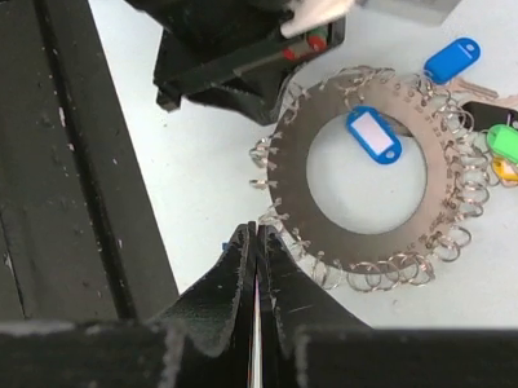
For the blue-tagged key seen at 368,127 to end up at the yellow tag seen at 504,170, does it shift right or left? Right.
Which horizontal direction in the frame leads the black-tagged key seen at 486,115 to the blue-tagged key seen at 368,127? Left.
Would a finger opening of 4 cm be wide enough for the blue-tagged key seen at 368,127? Yes or no? Yes.
